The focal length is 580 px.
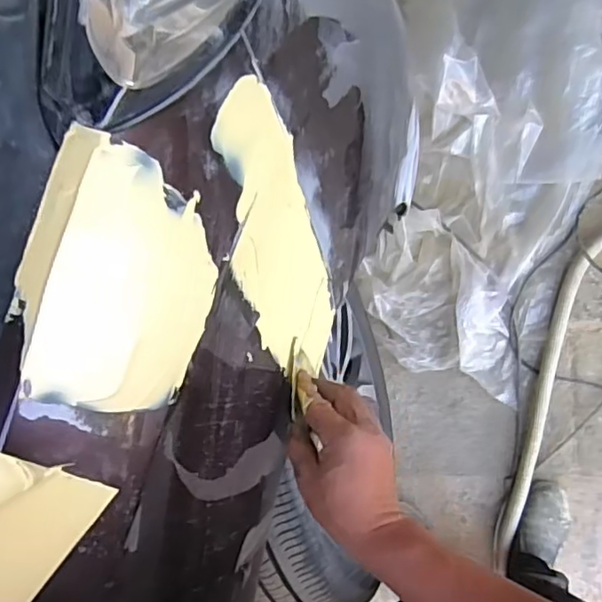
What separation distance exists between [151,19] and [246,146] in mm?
99

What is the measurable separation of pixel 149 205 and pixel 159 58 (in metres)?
0.100

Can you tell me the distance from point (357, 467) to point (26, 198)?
300mm

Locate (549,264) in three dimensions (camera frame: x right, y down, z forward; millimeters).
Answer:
(538, -76, 1239)

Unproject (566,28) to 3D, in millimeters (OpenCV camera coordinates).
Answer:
(527, -530, 1190)

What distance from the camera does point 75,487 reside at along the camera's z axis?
292 millimetres

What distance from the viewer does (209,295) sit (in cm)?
43.8

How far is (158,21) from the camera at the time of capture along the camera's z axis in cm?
42.8

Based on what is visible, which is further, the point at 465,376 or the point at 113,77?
the point at 465,376

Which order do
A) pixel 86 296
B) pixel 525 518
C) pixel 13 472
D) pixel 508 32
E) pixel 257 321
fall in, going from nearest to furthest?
pixel 13 472 < pixel 86 296 < pixel 257 321 < pixel 525 518 < pixel 508 32

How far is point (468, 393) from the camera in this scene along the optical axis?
49.55 inches

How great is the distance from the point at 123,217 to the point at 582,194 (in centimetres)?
110.0

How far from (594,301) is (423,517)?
2.016 ft

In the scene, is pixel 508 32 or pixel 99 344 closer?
pixel 99 344

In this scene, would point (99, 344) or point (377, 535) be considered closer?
point (99, 344)

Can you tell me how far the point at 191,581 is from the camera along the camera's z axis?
18.48 inches

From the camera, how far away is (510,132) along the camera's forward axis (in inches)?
50.13

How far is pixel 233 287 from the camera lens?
471mm

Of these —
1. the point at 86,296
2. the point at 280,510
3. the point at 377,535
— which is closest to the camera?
the point at 86,296

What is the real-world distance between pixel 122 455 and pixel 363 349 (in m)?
0.871

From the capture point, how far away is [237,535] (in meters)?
0.517

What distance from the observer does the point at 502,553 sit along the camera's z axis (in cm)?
116.4

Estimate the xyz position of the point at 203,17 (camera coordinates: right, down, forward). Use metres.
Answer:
(-0.066, -0.196, 0.449)
